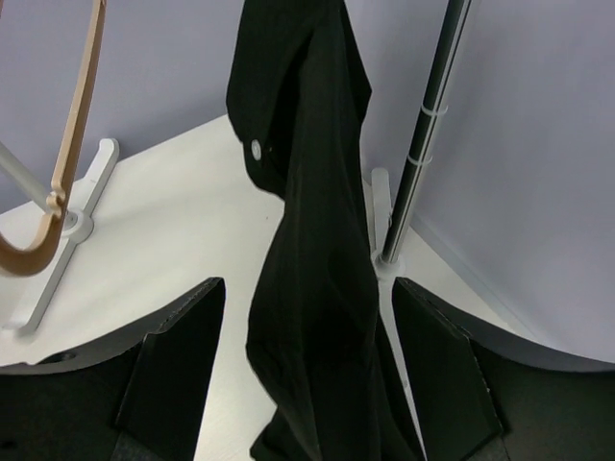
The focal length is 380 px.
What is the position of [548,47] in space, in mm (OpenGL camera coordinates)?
(212, 167, -332)

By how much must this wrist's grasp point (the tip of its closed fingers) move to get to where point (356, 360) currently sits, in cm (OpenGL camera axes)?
(2.0, -3.1, -0.2)

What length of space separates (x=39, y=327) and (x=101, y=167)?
0.285m

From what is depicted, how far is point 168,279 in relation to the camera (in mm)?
574

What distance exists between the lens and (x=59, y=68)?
566 millimetres

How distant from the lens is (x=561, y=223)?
41.2 cm

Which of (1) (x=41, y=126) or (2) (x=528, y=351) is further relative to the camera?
(1) (x=41, y=126)

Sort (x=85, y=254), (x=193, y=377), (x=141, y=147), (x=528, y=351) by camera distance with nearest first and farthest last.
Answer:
(x=528, y=351), (x=193, y=377), (x=85, y=254), (x=141, y=147)

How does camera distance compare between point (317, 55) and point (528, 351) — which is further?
point (317, 55)

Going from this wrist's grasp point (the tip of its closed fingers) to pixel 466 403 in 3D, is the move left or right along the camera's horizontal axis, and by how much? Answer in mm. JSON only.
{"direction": "right", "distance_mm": 34}

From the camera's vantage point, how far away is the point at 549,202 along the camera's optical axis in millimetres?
412

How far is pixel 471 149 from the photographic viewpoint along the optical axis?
18.48 inches

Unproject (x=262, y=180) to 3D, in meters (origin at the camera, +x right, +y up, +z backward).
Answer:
(-0.033, 0.037, -0.257)

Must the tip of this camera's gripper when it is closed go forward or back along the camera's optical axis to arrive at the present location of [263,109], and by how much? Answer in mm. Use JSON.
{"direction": "forward", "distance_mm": 54}

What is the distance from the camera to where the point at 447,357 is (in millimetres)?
89

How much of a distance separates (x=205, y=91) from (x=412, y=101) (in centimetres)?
43.2

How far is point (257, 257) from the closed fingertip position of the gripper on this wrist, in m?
0.453

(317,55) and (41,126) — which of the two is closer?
(317,55)

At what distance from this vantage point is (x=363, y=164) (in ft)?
2.336

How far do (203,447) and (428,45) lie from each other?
0.555m

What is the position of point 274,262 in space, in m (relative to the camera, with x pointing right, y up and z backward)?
(-0.014, -0.010, -0.139)

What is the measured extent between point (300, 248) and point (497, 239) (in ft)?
1.523

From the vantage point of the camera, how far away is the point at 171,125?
2.478 feet

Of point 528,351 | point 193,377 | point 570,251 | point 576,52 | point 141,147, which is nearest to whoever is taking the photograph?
point 528,351

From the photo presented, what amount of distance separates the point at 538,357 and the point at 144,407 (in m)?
0.078

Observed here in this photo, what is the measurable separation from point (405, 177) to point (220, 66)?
50.9cm

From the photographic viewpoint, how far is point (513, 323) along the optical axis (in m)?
0.544
